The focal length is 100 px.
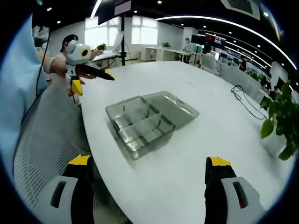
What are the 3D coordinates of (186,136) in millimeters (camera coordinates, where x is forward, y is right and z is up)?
(250, 99, -62)

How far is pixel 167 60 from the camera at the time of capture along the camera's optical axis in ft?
11.532

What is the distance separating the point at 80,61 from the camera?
22.0cm

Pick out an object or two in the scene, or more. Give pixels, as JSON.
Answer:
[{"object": "box", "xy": [145, 119]}]

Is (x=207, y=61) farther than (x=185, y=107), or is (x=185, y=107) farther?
(x=207, y=61)

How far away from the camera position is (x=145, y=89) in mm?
442

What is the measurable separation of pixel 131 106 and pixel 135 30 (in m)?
5.203

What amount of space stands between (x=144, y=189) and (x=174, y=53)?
4.391m

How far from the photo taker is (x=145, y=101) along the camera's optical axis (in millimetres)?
295

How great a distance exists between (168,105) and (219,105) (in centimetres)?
28.4

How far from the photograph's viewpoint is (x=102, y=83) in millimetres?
500

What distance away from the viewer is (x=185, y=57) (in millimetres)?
3432

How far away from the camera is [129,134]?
223 mm

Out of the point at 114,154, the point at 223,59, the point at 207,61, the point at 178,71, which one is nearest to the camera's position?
the point at 114,154

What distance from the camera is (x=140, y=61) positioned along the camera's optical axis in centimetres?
413.1

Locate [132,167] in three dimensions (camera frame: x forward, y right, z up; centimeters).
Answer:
(18.4, -3.7, -11.2)

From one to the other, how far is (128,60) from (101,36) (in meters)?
1.874
